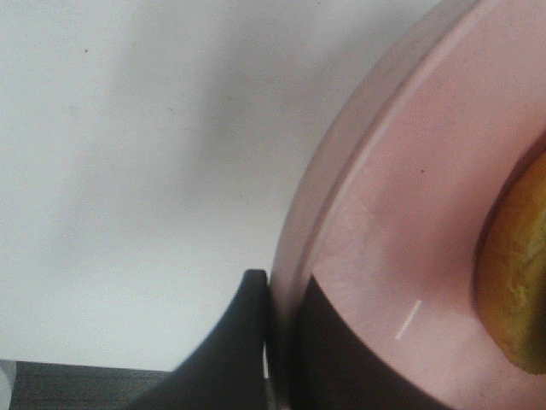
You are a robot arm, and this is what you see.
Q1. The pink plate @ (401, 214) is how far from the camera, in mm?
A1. 118 millimetres.

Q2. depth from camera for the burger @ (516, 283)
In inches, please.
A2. 5.1 inches.

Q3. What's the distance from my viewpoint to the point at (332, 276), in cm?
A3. 11.5 centimetres.

